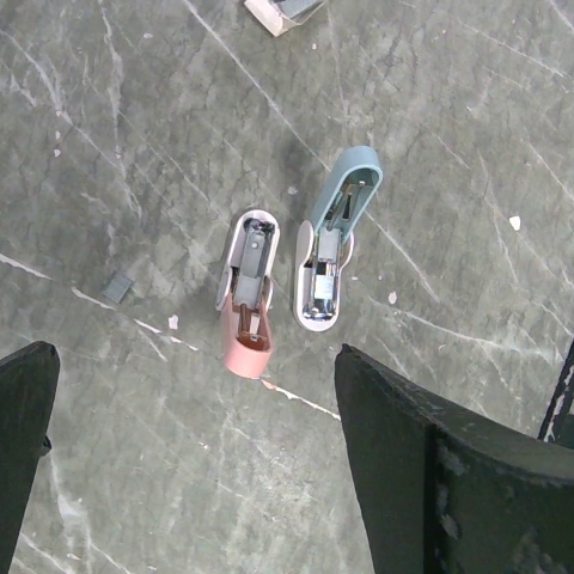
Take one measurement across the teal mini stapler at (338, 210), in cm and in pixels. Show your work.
Physical size ≈ 11.0 cm
Endpoints: (302, 324), (359, 146)
Apparent size = √((359 - 302)² + (324 - 146)²) = 187 px
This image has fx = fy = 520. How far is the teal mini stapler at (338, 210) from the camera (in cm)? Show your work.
Depth = focal length · physical size / apparent size = 520 · 11.0 / 187 = 30.6 cm
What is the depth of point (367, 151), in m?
0.27
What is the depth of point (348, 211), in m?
0.29
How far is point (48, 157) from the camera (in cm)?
30.4
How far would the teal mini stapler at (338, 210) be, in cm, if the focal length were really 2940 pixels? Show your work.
Depth = focal length · physical size / apparent size = 2940 · 11.0 / 187 = 172.9 cm
